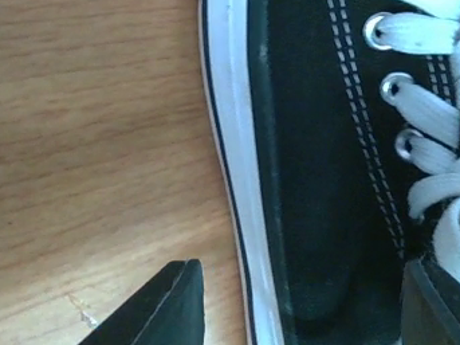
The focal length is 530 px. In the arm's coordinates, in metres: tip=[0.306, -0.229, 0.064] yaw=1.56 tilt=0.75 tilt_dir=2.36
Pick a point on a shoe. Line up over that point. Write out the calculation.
Shoe: at (354, 34)
Going straight down, the gripper lands at: (194, 243)
Error right in the image ≈ 0.030 m
Error up in the image ≈ 0.054 m
Image right, in the arm's axes = (cos(yaw), sin(yaw)) = (cos(1.56), sin(1.56)) = (0.011, 1.000)
Image up, in the arm's axes = (-sin(yaw), cos(yaw)) = (-1.000, 0.011)
Move = error right · image right + error up · image up = 0.030 · (0.011, 1.000) + 0.054 · (-1.000, 0.011) = (-0.054, 0.031) m
New position = tip + move = (0.306, -0.229) + (-0.054, 0.031) = (0.252, -0.198) m
Distance to move = √((-0.054)² + 0.031²) = 0.062 m
Lined up to begin with (within 0.02 m)? 0.062 ≥ 0.02, so no
